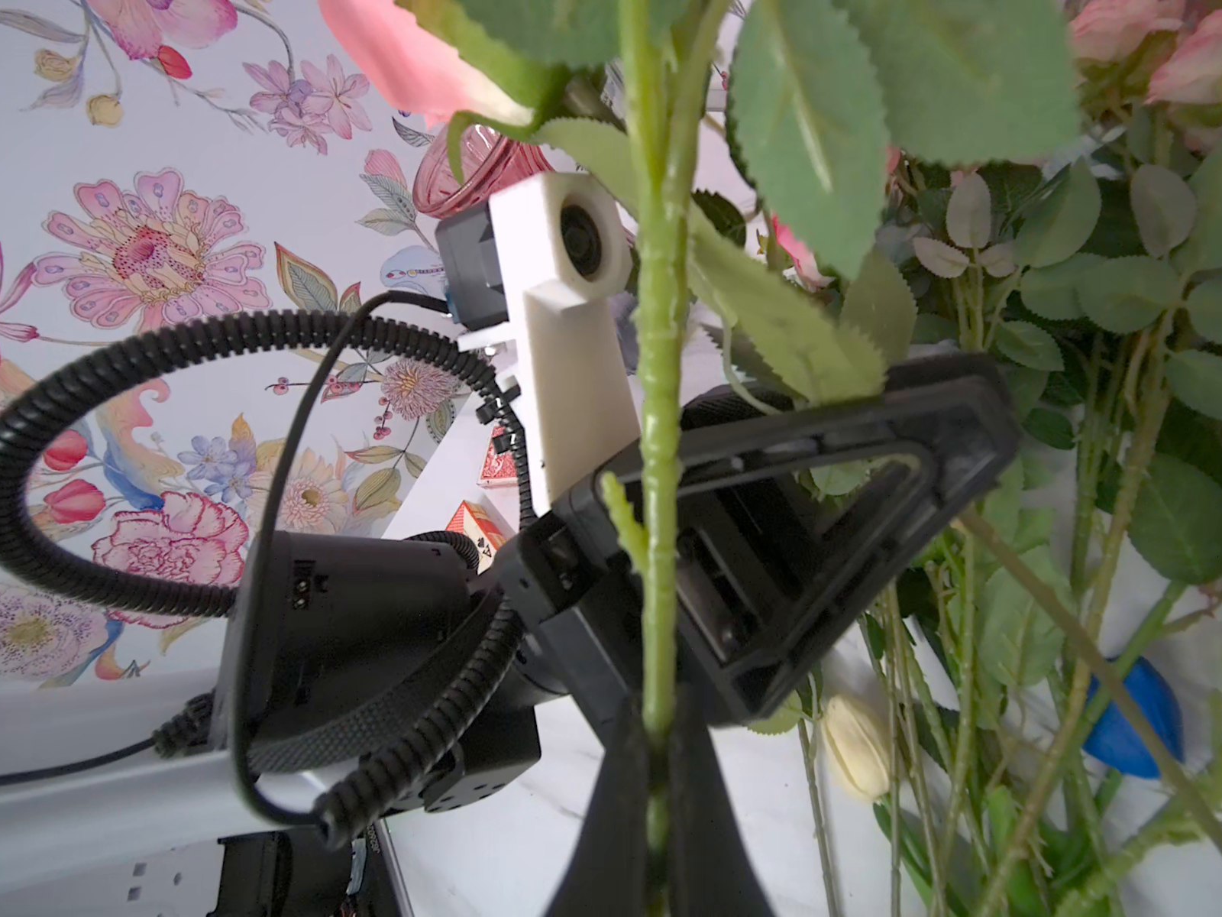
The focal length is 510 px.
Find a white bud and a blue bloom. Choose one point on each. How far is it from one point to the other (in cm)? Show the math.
White bud: pixel (856, 733), depth ≈ 25.3 cm
Blue bloom: pixel (214, 460), depth ≈ 55.5 cm
Gap in the image plane ≈ 58.4 cm
Depth gap = 55.5 − 25.3 = 30.2 cm
Total distance = √(gap in the image plane² + depth gap²) = √(58.4² + 30.2²) = 65.7 cm
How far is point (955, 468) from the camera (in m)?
0.097
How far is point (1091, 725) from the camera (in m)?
0.206
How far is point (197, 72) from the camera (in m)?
0.431
